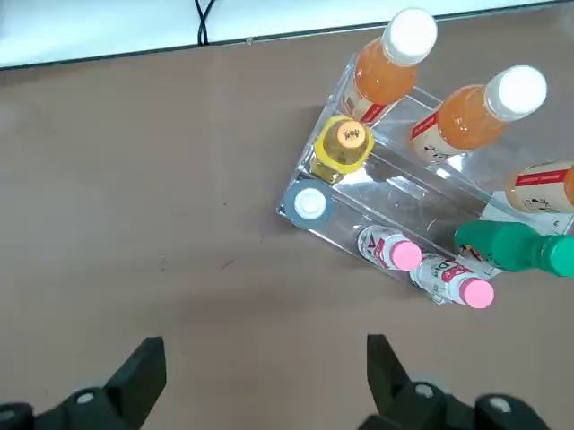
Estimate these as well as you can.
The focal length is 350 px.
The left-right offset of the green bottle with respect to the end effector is 28.2 centimetres right.
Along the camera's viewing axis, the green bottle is 42.0 centimetres out.
